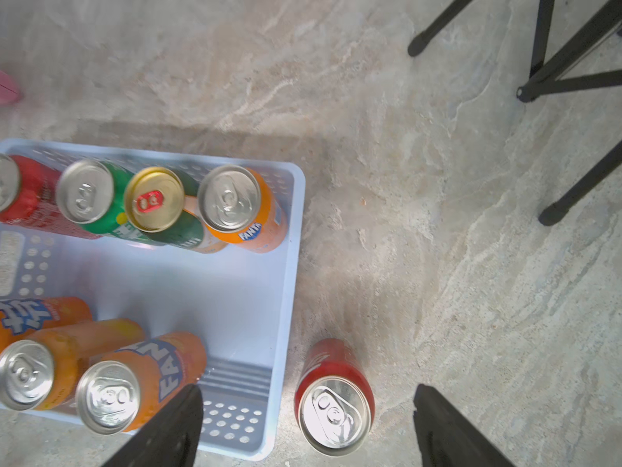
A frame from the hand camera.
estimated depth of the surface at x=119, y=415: 8 in
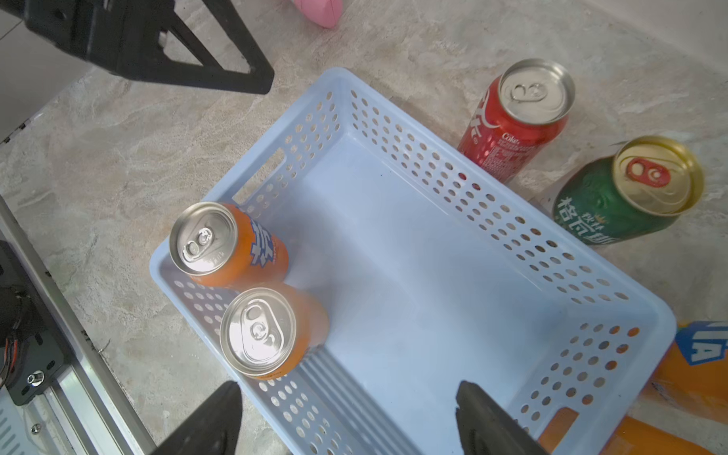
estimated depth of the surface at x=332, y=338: 11 in
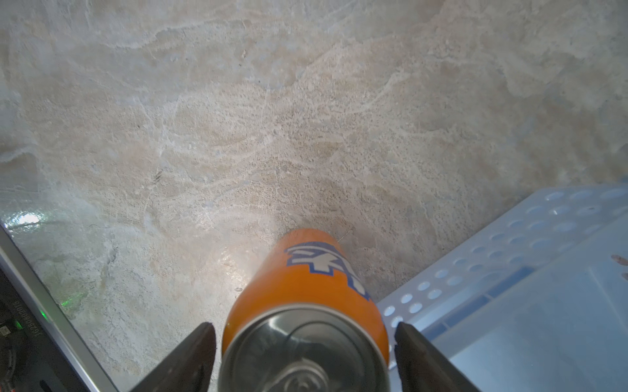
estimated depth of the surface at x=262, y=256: 7 in
